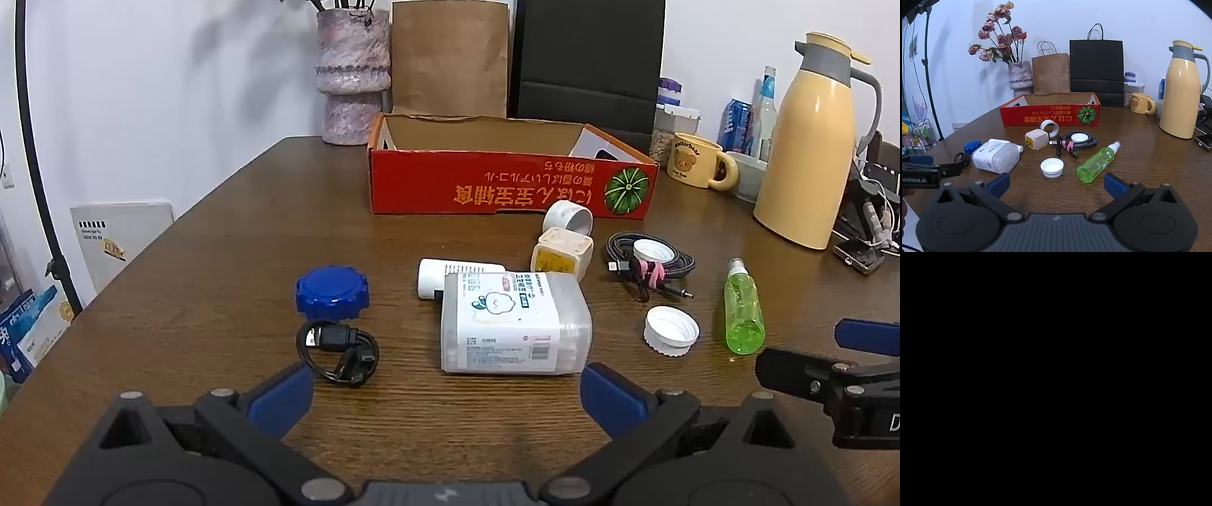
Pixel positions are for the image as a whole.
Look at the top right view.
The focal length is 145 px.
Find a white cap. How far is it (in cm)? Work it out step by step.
Pixel: (1052, 167)
Endpoints: (1040, 168), (1063, 168)
Size in pixels = 1063 - 1040 = 23 px
True size ≈ 4.0 cm
Depth = focal length · true size / size in pixels = 145 · 4.0 / 23 = 25.2 cm
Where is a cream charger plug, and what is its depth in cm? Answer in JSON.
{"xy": [1036, 141], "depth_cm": 32.0}
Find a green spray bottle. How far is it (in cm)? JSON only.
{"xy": [1097, 162], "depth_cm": 23.6}
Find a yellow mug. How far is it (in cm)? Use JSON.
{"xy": [1141, 103], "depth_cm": 51.3}
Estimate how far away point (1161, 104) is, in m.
0.45
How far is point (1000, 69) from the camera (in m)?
0.79
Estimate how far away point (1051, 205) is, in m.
0.19
